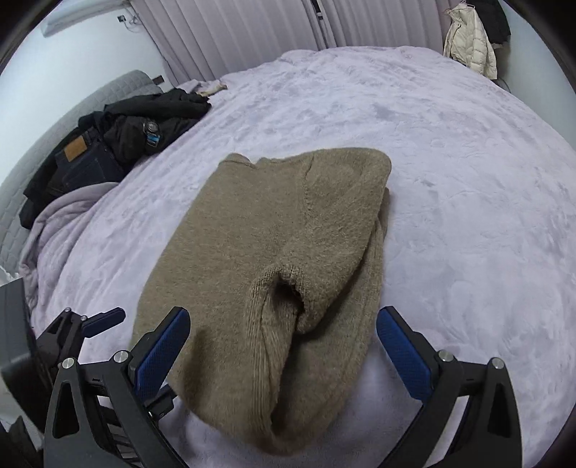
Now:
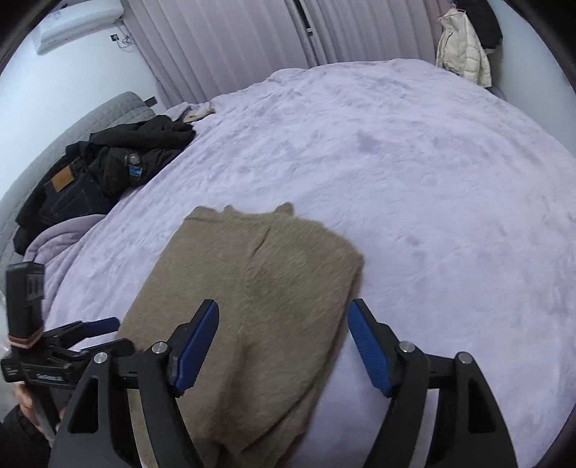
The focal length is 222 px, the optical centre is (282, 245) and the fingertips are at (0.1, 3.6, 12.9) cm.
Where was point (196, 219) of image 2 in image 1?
[233, 161]
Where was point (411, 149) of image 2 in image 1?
[421, 119]
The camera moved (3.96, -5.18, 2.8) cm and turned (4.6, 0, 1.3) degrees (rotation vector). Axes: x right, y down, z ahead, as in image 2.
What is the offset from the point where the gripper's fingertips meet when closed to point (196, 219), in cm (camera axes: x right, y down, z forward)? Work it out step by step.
Same point in image 1: (233, 161)
Lens distortion: small
Corrected for the turn = (233, 161) rotated by (-4.6, 0, -1.3) degrees = (233, 182)
Parallax in x = 233 − 196 = 37 px
Pixels from centre = 233 − 282 = -49 px
Depth = (focal length × move right − pixels from centre × move ahead) / parallax = (222 × 3.96 − (-49) × 2.8) / 37 = (879.12 − (-137.2)) / 37 = 1016.32 / 37 = 27.5 cm
Right of the camera ≈ -11.3 cm
Down from the camera ≈ -3.6 cm
From the fingertips = (right, down, depth) − fingertips = (-11.3, -3.6, 27.5) − (0.1, 3.6, 12.9) = (-11.4, -7.2, 14.6) cm
Between the fingers? no
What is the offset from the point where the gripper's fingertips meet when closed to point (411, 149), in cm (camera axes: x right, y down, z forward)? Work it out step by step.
Same point in image 1: (421, 119)
Lens distortion: too large to triangulate
Depth by eye ≈ 24.4 cm
Right of the camera ≈ 17.7 cm
Down from the camera ≈ -13.2 cm
From the fingertips = (right, down, depth) − fingertips = (17.7, -13.2, 24.4) − (0.1, 3.6, 12.9) = (17.6, -16.8, 11.5) cm
Between the fingers? no
